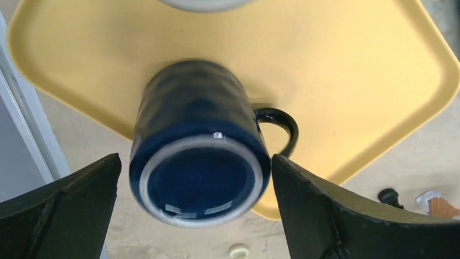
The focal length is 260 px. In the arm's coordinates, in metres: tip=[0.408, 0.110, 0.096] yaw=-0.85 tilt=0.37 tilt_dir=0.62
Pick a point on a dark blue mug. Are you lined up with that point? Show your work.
Dark blue mug: at (201, 162)
Where the gripper would land: (195, 159)
Error right in the image ≈ 0.002 m
Error up in the image ≈ 0.009 m
Image right, in the arm's axes = (cos(yaw), sin(yaw)) = (cos(-0.85), sin(-0.85)) = (0.660, -0.751)
Image up, in the arm's axes = (-sin(yaw), cos(yaw)) = (0.751, 0.660)
Move = error right × image right + error up × image up = 0.002 × (0.660, -0.751) + 0.009 × (0.751, 0.660) = (0.008, 0.004) m
New position = tip + move = (0.408, 0.110) + (0.008, 0.004) = (0.416, 0.114) m
Length of the move = √(0.008² + 0.004²) = 0.009 m
Lined up (within 0.02 m)? 0.009 < 0.02, so yes
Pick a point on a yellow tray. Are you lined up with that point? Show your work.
Yellow tray: at (333, 50)
Where the gripper would land: (195, 159)
Error right in the image ≈ 0.109 m
Error up in the image ≈ 0.045 m
Image right, in the arm's axes = (cos(yaw), sin(yaw)) = (cos(-0.85), sin(-0.85)) = (0.660, -0.751)
Image up, in the arm's axes = (-sin(yaw), cos(yaw)) = (0.751, 0.660)
Move = error right × image right + error up × image up = 0.109 × (0.660, -0.751) + 0.045 × (0.751, 0.660) = (0.106, -0.052) m
New position = tip + move = (0.408, 0.110) + (0.106, -0.052) = (0.514, 0.058) m
Length of the move = √(0.106² + (-0.052)²) = 0.118 m
Lined up (within 0.02 m)? 0.118 ≥ 0.02, so no
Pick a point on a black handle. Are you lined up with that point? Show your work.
Black handle: at (268, 115)
Where the gripper would land: (195, 159)
Error right in the image ≈ 0.061 m
Error up in the image ≈ -0.008 m, after correcting for the viewing angle (in raw pixels, the point is above the landing spot)
Image right, in the arm's axes = (cos(yaw), sin(yaw)) = (cos(-0.85), sin(-0.85)) = (0.660, -0.751)
Image up, in the arm's axes = (-sin(yaw), cos(yaw)) = (0.751, 0.660)
Move = error right × image right + error up × image up = 0.061 × (0.660, -0.751) + (-0.008) × (0.751, 0.660) = (0.034, -0.051) m
New position = tip + move = (0.408, 0.110) + (0.034, -0.051) = (0.442, 0.059) m
Length of the move = √(0.034² + (-0.051)²) = 0.061 m
Lined up (within 0.02 m)? 0.061 ≥ 0.02, so no
